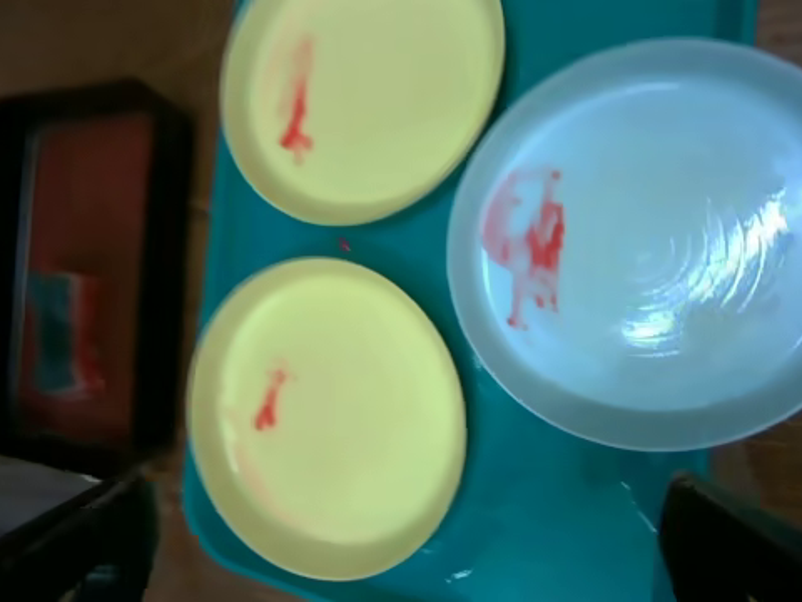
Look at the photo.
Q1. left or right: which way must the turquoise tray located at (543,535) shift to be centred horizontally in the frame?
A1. Left.

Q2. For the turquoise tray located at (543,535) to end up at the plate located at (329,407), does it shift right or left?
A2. Left.

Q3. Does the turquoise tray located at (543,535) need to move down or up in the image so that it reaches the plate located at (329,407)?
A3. Up.

